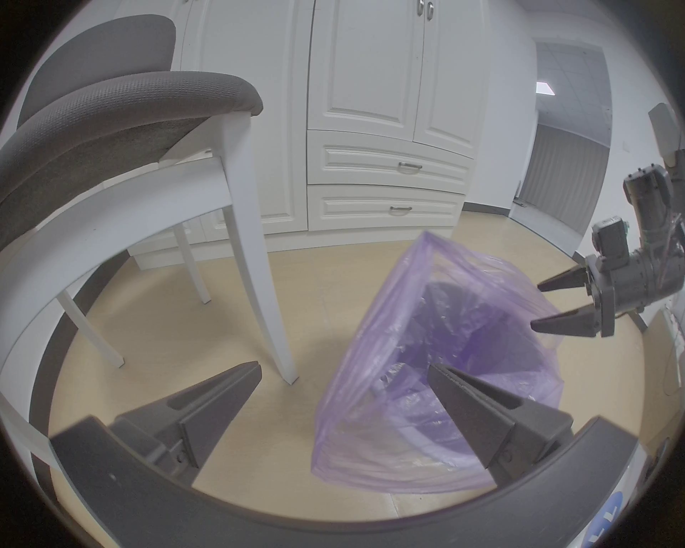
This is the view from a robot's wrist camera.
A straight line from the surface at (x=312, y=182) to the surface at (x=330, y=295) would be 39.2 cm long.
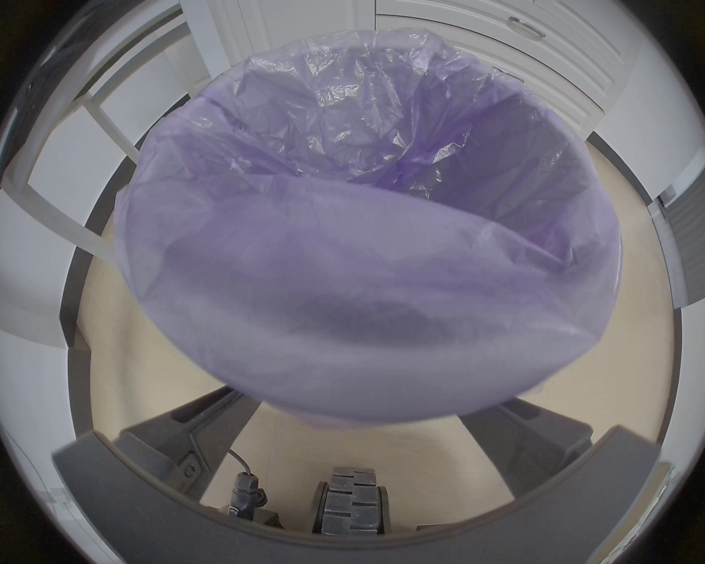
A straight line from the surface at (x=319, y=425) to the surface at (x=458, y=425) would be 19.8 cm long.
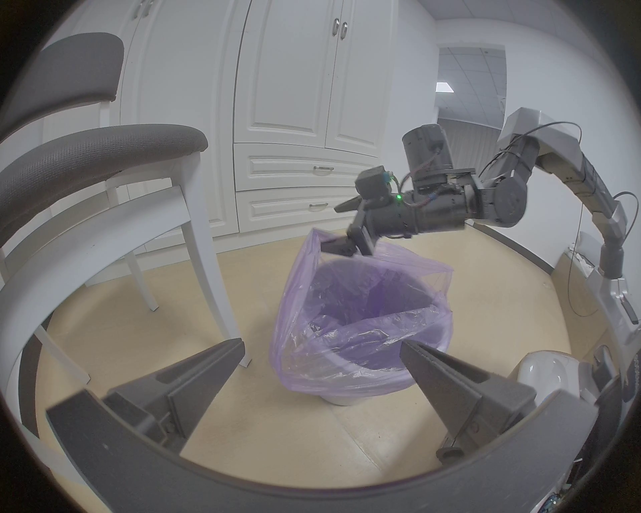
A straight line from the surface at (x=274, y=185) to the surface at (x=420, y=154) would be 61.9 cm long.
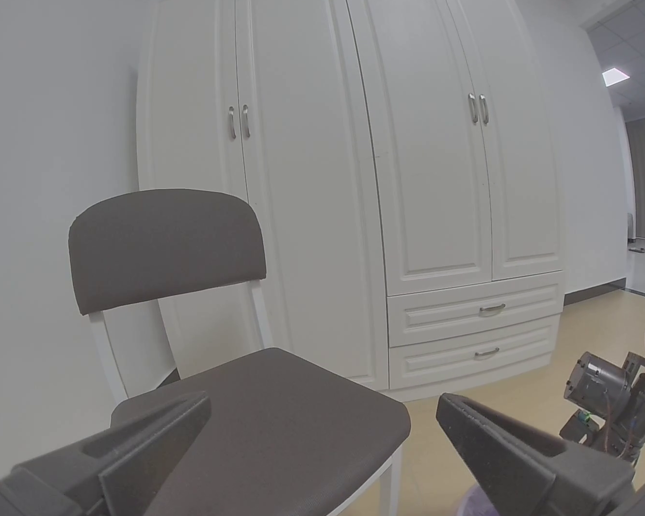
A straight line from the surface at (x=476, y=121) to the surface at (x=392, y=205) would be 44.0 cm long.
